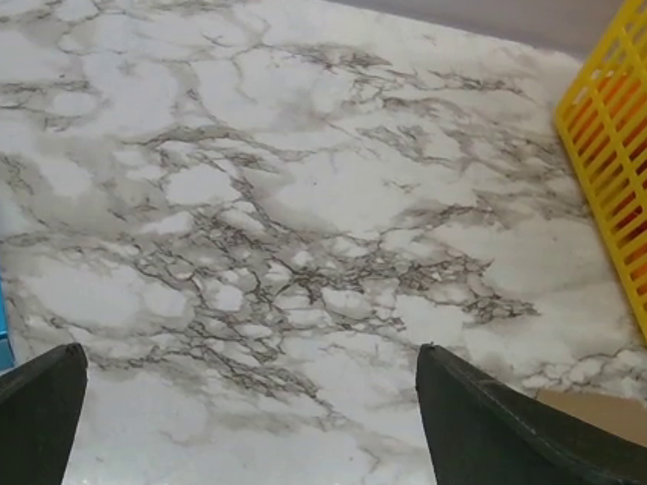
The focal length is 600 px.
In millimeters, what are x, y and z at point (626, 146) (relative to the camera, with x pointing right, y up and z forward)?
(251, 79, 523)

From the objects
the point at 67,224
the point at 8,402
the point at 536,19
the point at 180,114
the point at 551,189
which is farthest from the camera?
the point at 536,19

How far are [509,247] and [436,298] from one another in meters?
0.094

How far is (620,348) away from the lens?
19.92 inches

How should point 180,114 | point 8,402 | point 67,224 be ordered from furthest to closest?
point 180,114
point 67,224
point 8,402

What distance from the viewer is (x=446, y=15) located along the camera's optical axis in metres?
0.658

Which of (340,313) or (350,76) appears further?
(350,76)

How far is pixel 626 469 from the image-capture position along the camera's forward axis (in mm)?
75

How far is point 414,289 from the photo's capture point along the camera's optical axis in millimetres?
478

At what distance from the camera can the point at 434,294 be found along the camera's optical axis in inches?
18.95

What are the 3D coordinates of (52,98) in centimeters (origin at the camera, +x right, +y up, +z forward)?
(-22.0, 11.7, 47.4)

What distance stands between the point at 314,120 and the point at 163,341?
246 mm

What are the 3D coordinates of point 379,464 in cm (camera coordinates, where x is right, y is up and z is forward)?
(3.8, -15.1, 39.9)

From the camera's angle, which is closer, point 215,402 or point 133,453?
point 133,453

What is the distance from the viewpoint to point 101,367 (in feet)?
1.242

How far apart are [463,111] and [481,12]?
0.444 ft

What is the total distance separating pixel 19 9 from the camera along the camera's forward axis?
51.1 cm

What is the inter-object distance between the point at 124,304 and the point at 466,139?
35.3cm

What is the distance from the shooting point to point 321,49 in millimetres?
588

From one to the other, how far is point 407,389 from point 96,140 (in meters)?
0.307

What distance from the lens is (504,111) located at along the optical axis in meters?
0.614

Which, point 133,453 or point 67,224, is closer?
point 133,453

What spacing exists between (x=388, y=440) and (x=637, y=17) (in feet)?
1.283
